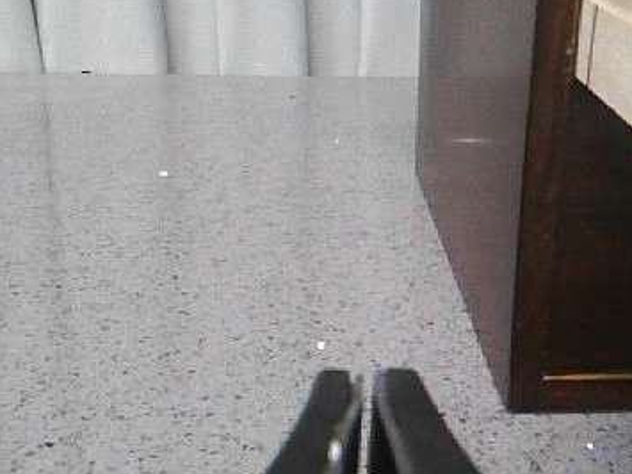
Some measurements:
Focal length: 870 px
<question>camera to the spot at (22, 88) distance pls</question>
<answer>about 71.6 centimeters</answer>
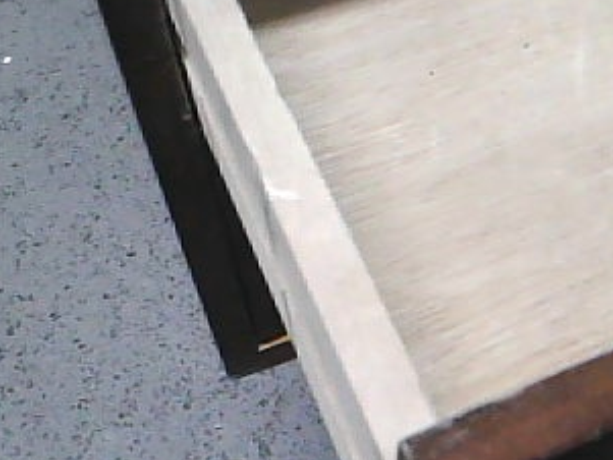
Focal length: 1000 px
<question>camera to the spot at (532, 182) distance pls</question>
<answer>about 22.4 centimeters</answer>
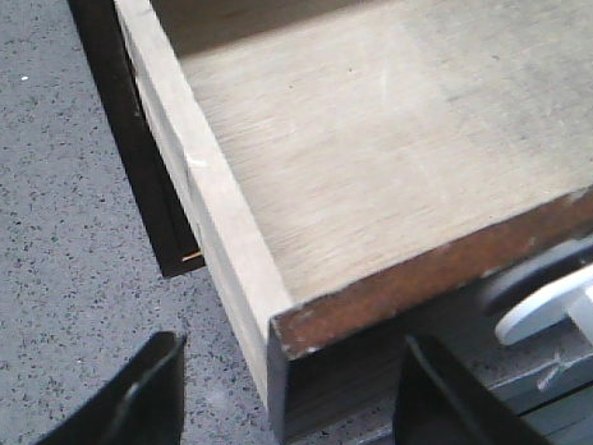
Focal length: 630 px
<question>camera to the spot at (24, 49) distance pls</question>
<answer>about 42.7 centimeters</answer>
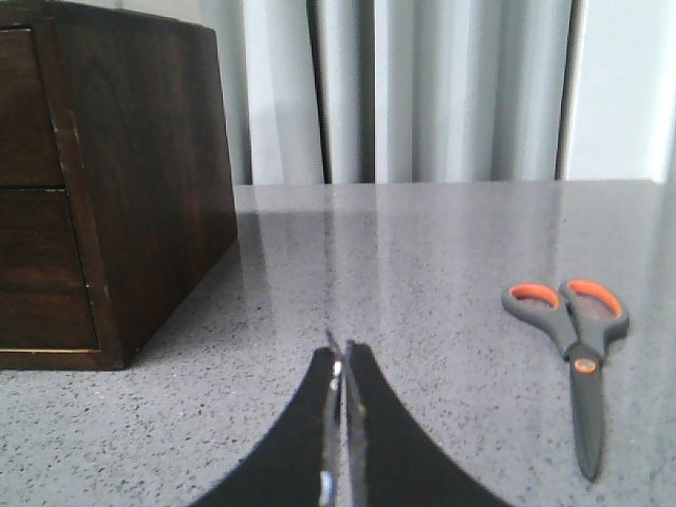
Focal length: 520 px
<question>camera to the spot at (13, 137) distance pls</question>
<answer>about 27.0 centimeters</answer>
